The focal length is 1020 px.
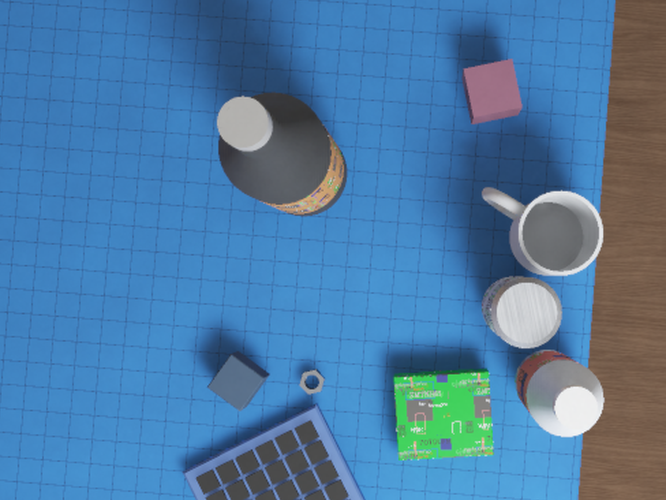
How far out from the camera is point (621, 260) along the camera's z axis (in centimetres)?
159.6

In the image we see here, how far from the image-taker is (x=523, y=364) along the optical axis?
863mm

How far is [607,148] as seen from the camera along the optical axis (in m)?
1.602

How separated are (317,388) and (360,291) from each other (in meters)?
0.092

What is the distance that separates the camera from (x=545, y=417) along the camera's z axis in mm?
744

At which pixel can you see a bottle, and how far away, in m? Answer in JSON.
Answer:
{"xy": [558, 392], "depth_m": 0.715}

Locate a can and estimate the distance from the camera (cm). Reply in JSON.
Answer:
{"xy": [522, 310], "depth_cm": 74.9}

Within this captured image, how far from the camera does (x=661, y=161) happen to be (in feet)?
5.229

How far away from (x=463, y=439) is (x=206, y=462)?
22.2 centimetres

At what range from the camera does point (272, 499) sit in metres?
0.880

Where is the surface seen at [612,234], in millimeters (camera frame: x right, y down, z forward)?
(444, -25, 1598)

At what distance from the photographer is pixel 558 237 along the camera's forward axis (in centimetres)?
87.6

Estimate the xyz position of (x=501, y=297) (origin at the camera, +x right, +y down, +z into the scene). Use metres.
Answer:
(0.125, 0.035, 0.750)

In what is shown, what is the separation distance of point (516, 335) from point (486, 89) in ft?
0.724

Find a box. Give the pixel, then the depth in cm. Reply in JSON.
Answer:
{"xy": [444, 414], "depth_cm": 85.5}

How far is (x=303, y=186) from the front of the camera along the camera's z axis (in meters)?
0.709

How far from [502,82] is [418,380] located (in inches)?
10.23
